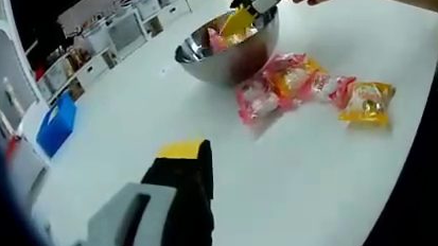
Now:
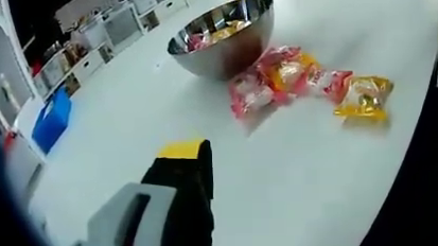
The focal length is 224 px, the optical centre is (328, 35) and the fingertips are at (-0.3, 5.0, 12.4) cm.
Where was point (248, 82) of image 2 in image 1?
[254, 89]
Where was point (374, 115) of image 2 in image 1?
[377, 119]
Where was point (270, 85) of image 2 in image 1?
[276, 91]
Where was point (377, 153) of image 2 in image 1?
[379, 155]
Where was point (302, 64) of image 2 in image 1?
[307, 70]
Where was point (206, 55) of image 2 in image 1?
[212, 62]
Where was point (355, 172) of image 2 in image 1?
[359, 174]
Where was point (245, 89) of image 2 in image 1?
[252, 96]
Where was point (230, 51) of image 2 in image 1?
[236, 58]
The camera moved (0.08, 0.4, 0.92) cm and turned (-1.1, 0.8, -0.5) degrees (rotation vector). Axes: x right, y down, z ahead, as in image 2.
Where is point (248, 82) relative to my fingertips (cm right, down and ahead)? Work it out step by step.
Same point in image 1: (254, 89)
Lens distortion: small
With the camera's turn undone = (254, 89) rotated by (1.1, -0.8, 0.5) degrees = (250, 84)
Disparity in x = 250 - 248 = 2 px, too small to triangulate
Depth ~ 29.1 cm
Right of the camera ~ -11.1 cm
Down from the camera ~ 6.5 cm
From the fingertips = (right, down, depth) - fingertips = (-11.1, 6.5, 29.1) - (-0.3, 5.0, 12.4) = (-10.8, 1.5, 16.7) cm
Would the fingertips close on that exact spot? no
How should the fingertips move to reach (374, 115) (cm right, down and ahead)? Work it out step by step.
Same point in image 1: (377, 119)
Lens distortion: small
With the camera's turn undone = (377, 119) rotated by (1.1, -0.8, 0.5) degrees = (373, 114)
Disparity in x = 373 - 374 = -1 px, too small to triangulate
Depth ~ 20.5 cm
Right of the camera ~ 4.5 cm
Down from the camera ~ 7.7 cm
From the fingertips = (right, down, depth) - fingertips = (4.5, 7.7, 20.5) - (-0.3, 5.0, 12.4) = (4.8, 2.7, 8.1) cm
Would the fingertips close on that exact spot? no
